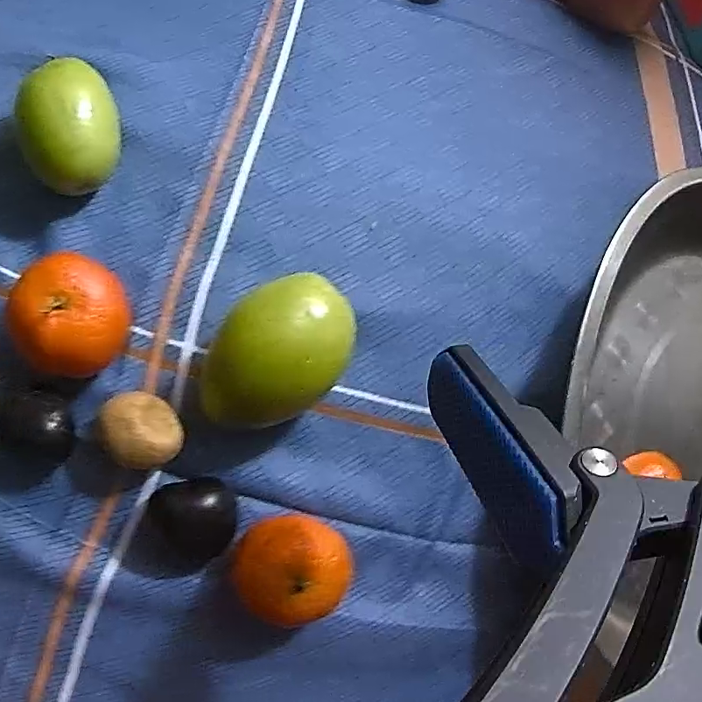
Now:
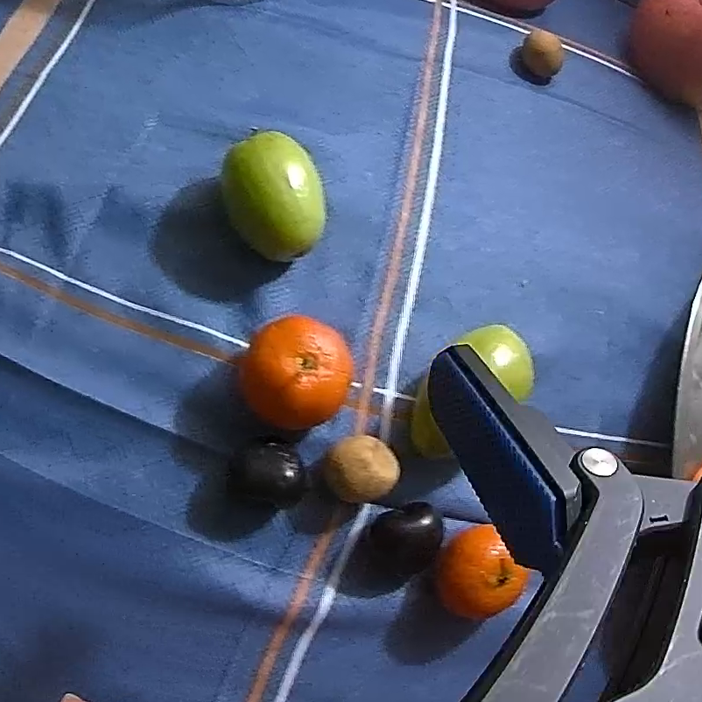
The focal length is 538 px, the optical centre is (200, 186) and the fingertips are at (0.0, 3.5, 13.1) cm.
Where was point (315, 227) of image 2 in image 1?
[105, 157]
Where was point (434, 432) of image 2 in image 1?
[231, 395]
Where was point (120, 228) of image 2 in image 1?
out of view
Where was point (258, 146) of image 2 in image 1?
[47, 73]
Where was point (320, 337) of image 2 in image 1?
[81, 276]
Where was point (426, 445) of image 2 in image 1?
[218, 410]
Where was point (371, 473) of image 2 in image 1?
[136, 436]
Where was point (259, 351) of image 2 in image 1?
[18, 289]
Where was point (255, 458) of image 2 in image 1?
[18, 405]
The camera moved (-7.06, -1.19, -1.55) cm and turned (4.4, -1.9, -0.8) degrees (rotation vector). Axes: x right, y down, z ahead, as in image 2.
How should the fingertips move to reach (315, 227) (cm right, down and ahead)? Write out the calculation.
Match in image 1: (105, 157)
Lens distortion: small
Without the rotation = (105, 157) rotated by (-4.4, 1.9, 0.8) degrees = (124, 197)
Disparity in x = 124 - 315 = -191 px
Pixels from centre = 124 - 200 = -76 px
Depth = (focal length × move right - pixels from centre × move ahead) / disparity = (538 × (-7.06) - (-76) × (-1.55)) / (-191) = (-3798.28 - 117.8) / (-191) = -3916.08 / (-191) = 20.5 cm
Right of the camera = (x - centre x) × depth / focal length = (315 - 200) × 20.5 / 538 = 4.4 cm
Down from the camera = (y - centre y) × depth / focal length = (227 - 186) × 20.5 / 538 = 1.6 cm
Offset = (right, down, depth) - fingertips = (4.4, 1.6, 20.5) - (0.0, 3.5, 13.1) = (4.4, -1.9, 7.4) cm
Between the fingers? no
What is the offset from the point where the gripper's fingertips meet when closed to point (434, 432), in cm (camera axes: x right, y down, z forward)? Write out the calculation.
Match in image 1: (231, 395)
Lens distortion: too large to triangulate
Depth ≈ 15.7 cm
Right of the camera ≈ 8.0 cm
Down from the camera ≈ 8.4 cm
Offset = (right, down, depth) - fingertips = (8.0, 8.4, 15.7) - (0.0, 3.5, 13.1) = (8.0, 4.9, 2.6) cm
Between the fingers? no
